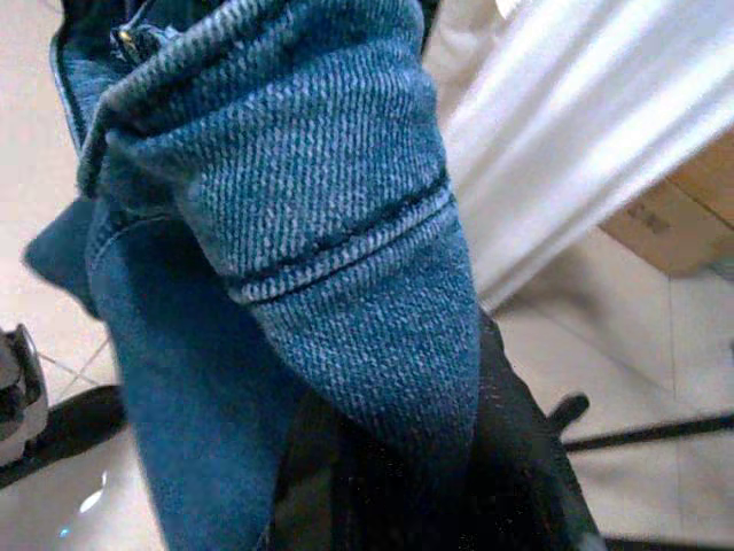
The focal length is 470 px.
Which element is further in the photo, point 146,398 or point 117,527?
point 117,527

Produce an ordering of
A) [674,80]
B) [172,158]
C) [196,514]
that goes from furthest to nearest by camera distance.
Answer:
[674,80] > [196,514] > [172,158]

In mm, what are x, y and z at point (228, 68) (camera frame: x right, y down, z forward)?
(-17, -25, 57)

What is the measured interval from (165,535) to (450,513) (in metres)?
0.07

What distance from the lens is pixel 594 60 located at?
0.49m

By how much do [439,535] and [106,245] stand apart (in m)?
0.10

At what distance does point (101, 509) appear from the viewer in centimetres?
57.7

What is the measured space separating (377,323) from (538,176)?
0.61 metres

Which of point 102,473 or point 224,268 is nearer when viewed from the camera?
point 224,268

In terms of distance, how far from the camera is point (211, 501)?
0.310 feet

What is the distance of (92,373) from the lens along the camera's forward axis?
64.6cm

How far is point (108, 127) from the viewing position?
6.7 centimetres

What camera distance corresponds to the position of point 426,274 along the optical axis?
0.199 ft

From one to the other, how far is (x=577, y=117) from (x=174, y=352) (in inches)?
22.13

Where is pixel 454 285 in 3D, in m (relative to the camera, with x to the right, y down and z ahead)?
(0.012, 0.002, 0.063)

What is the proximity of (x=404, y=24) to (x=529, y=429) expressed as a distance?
0.187 ft

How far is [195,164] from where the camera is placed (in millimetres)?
59

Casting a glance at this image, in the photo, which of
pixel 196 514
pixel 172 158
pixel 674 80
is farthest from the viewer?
pixel 674 80

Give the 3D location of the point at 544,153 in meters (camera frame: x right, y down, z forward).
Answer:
(0.226, -0.150, 0.587)

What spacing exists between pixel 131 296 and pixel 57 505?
61.9 cm

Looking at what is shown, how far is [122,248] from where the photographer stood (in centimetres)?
11.4

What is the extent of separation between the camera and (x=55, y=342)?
645 millimetres
